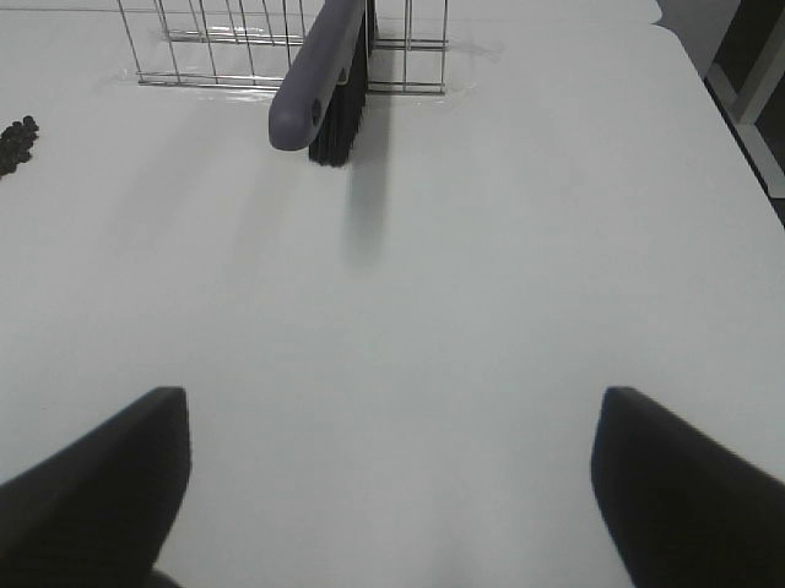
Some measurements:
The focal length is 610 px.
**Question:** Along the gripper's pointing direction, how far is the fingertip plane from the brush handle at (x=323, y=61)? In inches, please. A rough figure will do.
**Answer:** 13 in forward.

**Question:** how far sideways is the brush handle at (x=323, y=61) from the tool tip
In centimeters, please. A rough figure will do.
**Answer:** Maybe 4 cm left.

